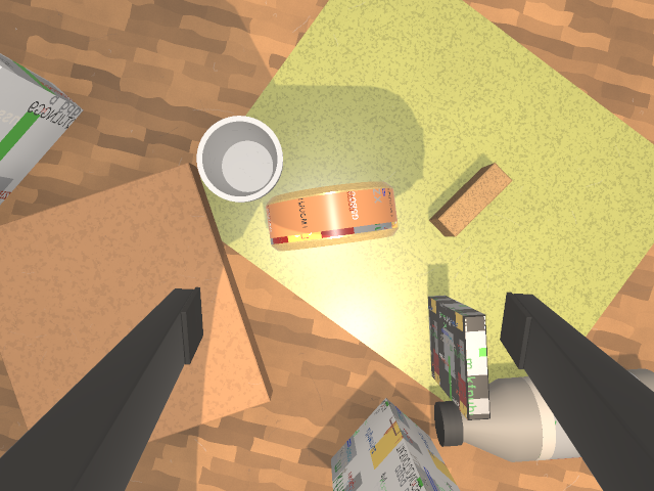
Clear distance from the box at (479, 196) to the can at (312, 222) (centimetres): 3
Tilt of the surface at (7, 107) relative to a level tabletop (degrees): 90
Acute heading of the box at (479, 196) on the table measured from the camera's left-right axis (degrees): 45
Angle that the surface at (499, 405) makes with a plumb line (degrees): 40
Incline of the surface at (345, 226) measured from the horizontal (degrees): 8
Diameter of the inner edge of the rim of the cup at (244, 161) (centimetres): 5
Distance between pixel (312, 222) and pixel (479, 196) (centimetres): 13
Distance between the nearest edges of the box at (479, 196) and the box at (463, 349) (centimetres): 4
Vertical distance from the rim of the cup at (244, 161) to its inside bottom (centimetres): 4
